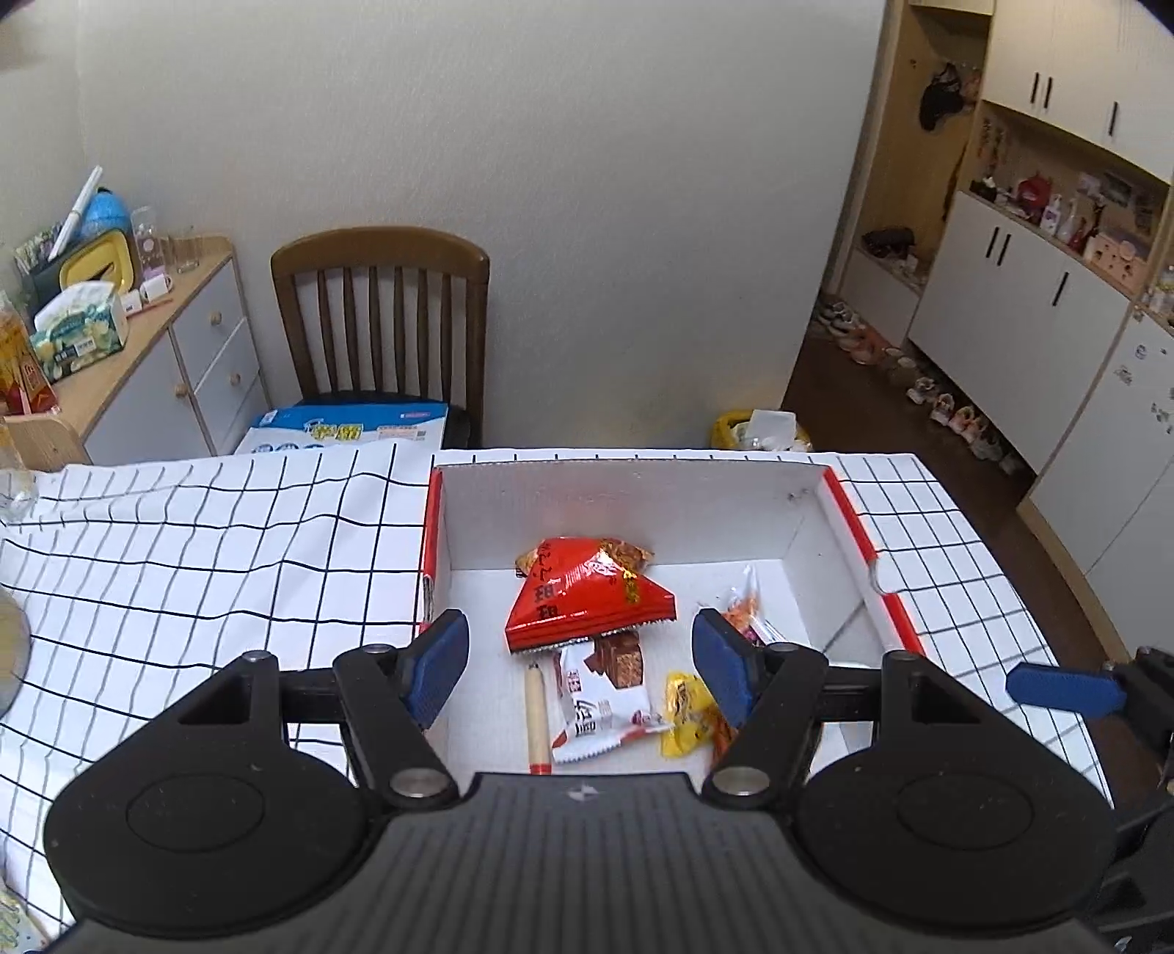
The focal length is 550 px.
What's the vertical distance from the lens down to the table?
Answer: The camera is at 13.3 in.
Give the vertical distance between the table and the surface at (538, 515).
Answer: It's 2.2 in up.
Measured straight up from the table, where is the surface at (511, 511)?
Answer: It's 2.4 in up.
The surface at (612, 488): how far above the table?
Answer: Its height is 3.2 in.
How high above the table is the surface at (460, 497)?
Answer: Its height is 3.0 in.
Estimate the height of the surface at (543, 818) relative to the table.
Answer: Its height is 10.7 in.
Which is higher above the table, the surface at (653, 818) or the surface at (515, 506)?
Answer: It's the surface at (653, 818).
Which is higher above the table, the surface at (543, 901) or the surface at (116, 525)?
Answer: The surface at (543, 901) is higher.
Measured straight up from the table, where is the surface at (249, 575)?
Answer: It's 0.0 in up.
